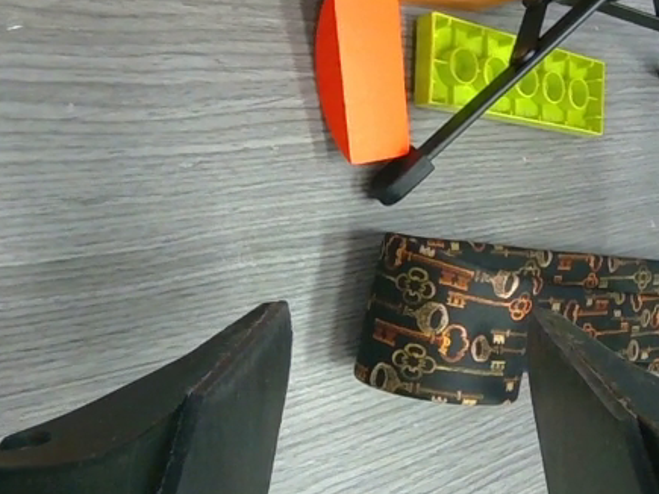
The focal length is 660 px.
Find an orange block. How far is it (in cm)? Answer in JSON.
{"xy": [361, 21], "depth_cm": 20.1}
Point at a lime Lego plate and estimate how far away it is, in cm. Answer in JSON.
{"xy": [552, 102], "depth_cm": 26.3}
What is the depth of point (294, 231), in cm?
21.0
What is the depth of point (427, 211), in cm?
24.3
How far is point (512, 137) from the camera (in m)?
0.269
